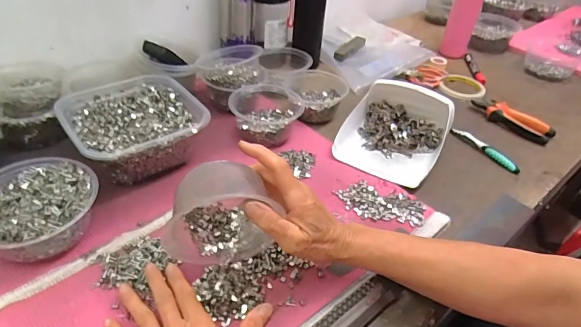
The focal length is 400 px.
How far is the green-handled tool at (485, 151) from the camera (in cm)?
68.3
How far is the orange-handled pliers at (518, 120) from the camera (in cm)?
76.3
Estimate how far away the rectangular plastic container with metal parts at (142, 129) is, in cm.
58.3
